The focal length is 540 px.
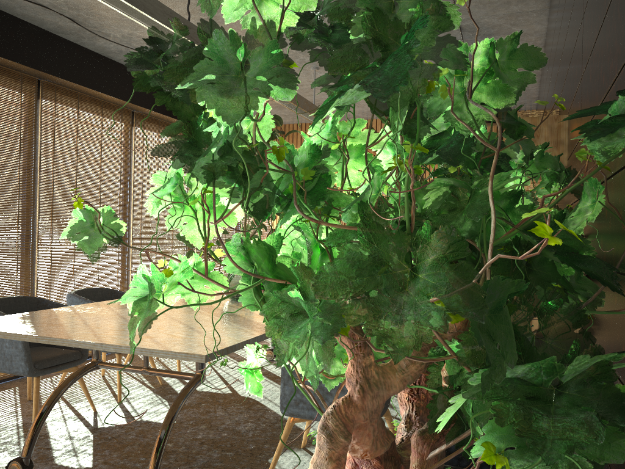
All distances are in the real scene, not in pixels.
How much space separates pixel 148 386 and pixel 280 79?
5.30 m

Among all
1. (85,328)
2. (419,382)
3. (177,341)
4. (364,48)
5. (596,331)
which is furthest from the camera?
(85,328)

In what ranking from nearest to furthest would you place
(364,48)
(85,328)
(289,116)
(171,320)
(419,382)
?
(364,48), (419,382), (85,328), (171,320), (289,116)

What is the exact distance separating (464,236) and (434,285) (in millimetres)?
39

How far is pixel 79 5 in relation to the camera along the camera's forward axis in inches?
188

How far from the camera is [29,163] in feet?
18.1

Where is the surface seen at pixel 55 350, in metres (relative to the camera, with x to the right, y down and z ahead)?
(-2.12, 0.95, 4.47)

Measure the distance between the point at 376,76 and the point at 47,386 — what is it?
566cm

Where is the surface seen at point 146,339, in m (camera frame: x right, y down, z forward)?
(-0.88, 0.56, 2.89)

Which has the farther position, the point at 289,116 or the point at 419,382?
the point at 289,116

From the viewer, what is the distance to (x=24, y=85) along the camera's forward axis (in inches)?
215

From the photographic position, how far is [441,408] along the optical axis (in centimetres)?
53

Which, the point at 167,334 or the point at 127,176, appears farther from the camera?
the point at 127,176

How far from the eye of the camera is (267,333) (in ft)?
1.63

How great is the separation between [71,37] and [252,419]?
423 centimetres

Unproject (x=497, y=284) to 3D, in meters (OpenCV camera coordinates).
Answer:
(0.14, 0.04, 0.40)

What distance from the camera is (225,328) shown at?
3.28m

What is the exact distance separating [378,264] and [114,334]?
9.55 ft

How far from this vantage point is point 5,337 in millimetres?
3016

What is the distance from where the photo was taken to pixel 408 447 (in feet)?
2.29

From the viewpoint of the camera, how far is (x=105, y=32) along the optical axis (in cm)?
542

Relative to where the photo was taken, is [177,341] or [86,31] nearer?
[177,341]

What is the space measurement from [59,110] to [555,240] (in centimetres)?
638
